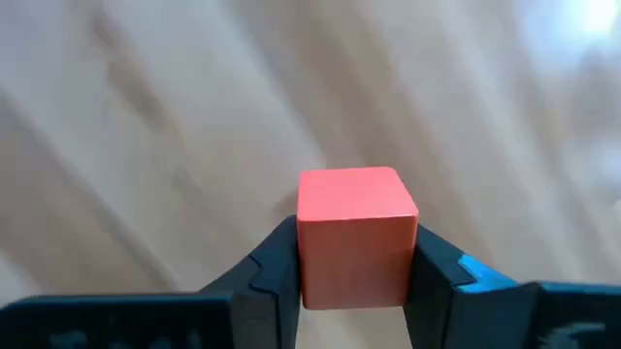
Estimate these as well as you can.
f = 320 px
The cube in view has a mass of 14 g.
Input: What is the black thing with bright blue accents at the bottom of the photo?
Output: It is the gripper, with a dark finger on each side.
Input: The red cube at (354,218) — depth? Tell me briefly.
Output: Close to 7.5 cm.
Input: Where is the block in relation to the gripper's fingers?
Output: The block is between the two gripper fingers.
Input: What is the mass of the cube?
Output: 14 g
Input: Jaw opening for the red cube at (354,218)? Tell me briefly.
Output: Maybe 2.9 cm.
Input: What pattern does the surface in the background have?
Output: It has blurry, wood-like streaks in light grey and tan running diagonally.
